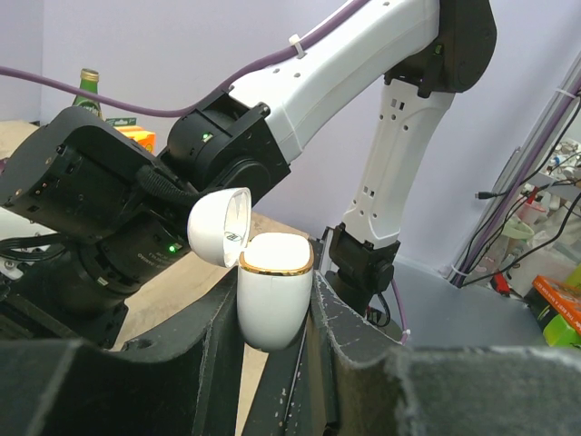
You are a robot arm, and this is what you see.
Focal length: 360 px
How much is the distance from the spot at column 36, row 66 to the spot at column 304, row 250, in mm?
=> 957 millimetres
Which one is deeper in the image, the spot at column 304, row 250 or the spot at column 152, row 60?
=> the spot at column 152, row 60
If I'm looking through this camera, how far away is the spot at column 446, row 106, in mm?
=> 370 millimetres
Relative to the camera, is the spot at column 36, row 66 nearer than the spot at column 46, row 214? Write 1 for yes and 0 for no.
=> 0
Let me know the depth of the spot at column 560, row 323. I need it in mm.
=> 655 millimetres
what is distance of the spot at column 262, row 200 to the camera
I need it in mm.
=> 806 millimetres
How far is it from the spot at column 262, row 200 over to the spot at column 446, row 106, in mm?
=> 500 millimetres
